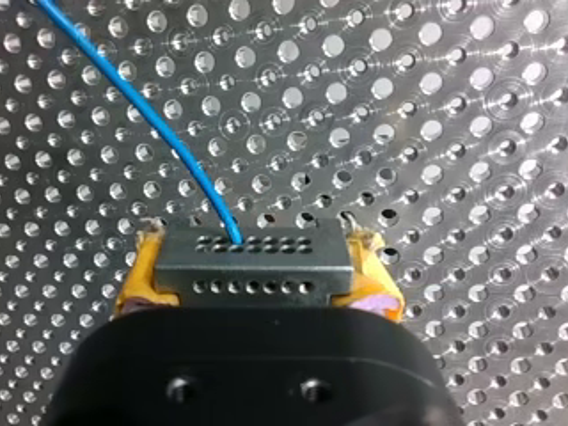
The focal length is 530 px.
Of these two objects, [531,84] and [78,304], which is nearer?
[531,84]

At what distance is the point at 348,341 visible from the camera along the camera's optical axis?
3.17 inches

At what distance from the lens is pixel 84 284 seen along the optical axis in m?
0.308

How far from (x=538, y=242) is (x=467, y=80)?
81 millimetres

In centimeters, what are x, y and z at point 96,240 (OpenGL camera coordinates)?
(-10.6, -1.6, -29.5)

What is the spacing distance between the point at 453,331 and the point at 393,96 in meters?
0.121

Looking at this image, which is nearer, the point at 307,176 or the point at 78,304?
the point at 307,176

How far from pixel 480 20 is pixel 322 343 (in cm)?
18.6

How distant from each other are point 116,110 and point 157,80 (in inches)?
1.11

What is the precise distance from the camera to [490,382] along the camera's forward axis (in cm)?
27.8

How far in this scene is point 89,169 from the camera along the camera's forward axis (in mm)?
279

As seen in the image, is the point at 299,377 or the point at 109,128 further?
the point at 109,128

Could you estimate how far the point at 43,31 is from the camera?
258mm

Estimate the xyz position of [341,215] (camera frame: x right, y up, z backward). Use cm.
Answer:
(2.8, -0.1, -26.3)

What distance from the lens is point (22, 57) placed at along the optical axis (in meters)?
0.264

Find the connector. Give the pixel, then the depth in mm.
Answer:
(249, 267), 114 mm

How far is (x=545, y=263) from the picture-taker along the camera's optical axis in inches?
9.88

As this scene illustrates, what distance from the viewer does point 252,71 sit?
0.804 feet
